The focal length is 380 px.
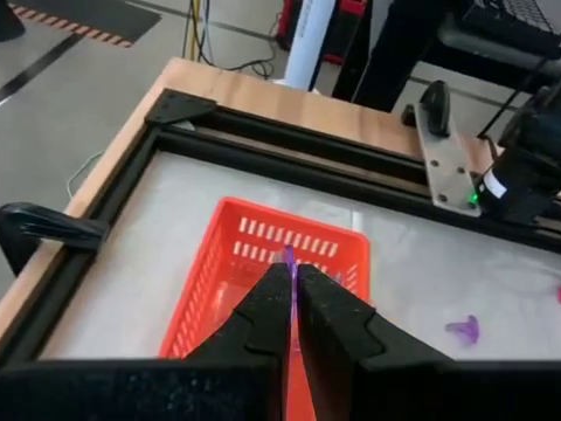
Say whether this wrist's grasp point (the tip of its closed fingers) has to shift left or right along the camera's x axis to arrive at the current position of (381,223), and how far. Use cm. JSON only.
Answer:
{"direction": "right", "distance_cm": 9.4}

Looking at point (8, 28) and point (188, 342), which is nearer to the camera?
point (188, 342)

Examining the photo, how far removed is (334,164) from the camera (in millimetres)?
421

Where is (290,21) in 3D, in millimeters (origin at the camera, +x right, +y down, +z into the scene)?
(60, -1198, 2411)

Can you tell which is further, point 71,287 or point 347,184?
point 347,184

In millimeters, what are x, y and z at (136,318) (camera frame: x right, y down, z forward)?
(-102, 77, 261)

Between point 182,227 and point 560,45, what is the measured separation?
61.3cm

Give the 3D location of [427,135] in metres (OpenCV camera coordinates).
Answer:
(0.175, -0.091, 0.465)

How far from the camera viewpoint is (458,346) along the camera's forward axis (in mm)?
304

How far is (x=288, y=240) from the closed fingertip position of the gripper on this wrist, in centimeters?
17.9

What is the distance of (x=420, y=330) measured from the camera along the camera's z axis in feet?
1.007

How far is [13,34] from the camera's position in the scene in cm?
202.5

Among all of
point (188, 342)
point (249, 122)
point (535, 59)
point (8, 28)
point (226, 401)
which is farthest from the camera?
point (8, 28)

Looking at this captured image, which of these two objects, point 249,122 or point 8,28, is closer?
point 249,122

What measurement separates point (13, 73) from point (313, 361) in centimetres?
226.5

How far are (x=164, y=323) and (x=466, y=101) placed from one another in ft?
7.910

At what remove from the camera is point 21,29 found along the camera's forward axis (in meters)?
2.051

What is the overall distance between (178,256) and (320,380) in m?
0.240

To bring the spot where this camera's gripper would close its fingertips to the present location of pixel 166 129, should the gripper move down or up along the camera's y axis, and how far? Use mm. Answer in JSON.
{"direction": "up", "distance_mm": 101}

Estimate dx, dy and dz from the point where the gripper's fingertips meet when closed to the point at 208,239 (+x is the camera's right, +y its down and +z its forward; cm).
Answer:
(-5.1, -0.1, 13.6)

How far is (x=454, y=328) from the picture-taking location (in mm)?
313

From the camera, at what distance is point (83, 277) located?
26.9cm

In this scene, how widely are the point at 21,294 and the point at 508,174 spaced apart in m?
0.416

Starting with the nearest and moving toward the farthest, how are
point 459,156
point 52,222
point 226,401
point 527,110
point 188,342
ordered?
1. point 226,401
2. point 188,342
3. point 52,222
4. point 527,110
5. point 459,156

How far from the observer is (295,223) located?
0.277 metres

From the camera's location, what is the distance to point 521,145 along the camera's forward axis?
33.5cm

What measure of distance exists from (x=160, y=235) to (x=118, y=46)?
2.217 metres
